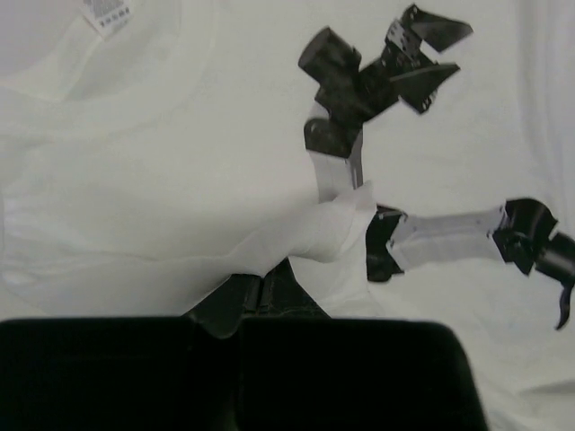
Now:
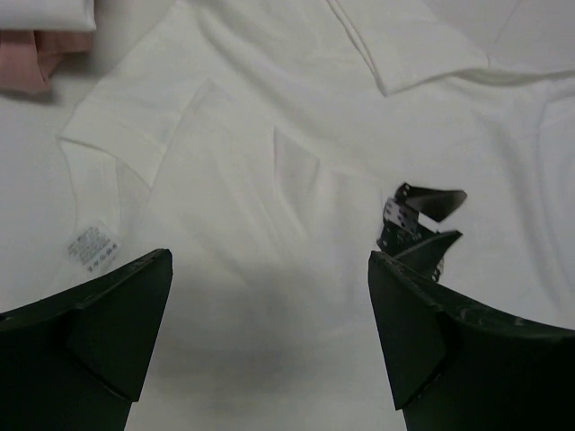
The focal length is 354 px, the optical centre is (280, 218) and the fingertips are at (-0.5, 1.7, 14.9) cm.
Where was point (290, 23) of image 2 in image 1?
out of view
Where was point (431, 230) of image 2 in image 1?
[431, 59]
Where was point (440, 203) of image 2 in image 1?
[444, 33]
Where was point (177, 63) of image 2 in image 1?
out of view
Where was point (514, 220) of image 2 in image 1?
[512, 65]
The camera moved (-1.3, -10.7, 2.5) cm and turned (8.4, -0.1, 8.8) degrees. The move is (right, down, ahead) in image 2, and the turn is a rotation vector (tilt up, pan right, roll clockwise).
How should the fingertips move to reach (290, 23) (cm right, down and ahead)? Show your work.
In image 1: out of view, so can't triangulate
Estimated depth ≈ 25.4 cm
Right of the camera ≈ 0.7 cm
Down from the camera ≈ -14.2 cm
From the fingertips = (right, down, depth) − fingertips = (0.7, -14.2, 25.4) − (-0.5, 1.7, 14.9) = (1.2, -15.9, 10.5) cm
Between the fingers? no
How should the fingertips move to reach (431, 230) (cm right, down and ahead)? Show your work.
In image 1: (431, 59)
Lens distortion: small
With the camera's turn undone = (431, 59) rotated by (-8.4, 0.1, -8.8) degrees = (402, 98)
Parallax in y = 98 − 230 = -132 px
Pixels from centre = 98 − 218 = -120 px
Depth = (focal length × move down − pixels from centre × move ahead) / parallax = (354 × (-10.7) − (-120) × 2.5) / (-132) = (-3787.8 − (-300)) / (-132) = -3487.8 / (-132) = 26.4 cm
Right of the camera = (x − centre x) × depth / focal length = (431 − 280) × 26.4 / 354 = 11.3 cm
Down from the camera = (y − centre y) × depth / focal length = (230 − 218) × 26.4 / 354 = 0.9 cm
From the fingertips = (right, down, depth) − fingertips = (11.3, 0.9, 26.4) − (-0.5, 1.7, 14.9) = (11.8, -0.8, 11.5) cm
Between the fingers? no
